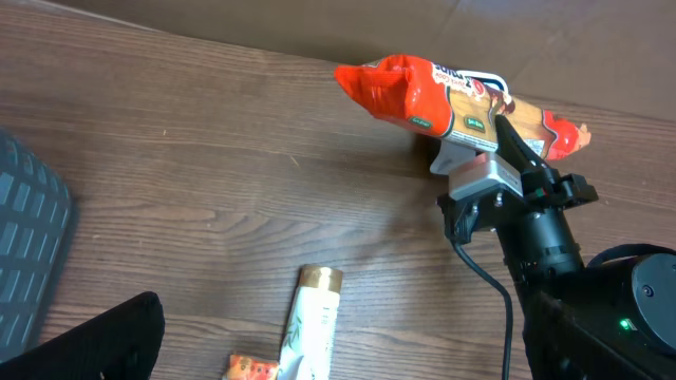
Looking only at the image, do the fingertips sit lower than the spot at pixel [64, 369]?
No.
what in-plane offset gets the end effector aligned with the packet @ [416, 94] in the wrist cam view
5.8 cm to the right, 2.3 cm up.
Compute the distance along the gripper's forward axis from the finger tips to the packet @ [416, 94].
About 19.8 cm.
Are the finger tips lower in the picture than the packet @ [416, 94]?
Yes.
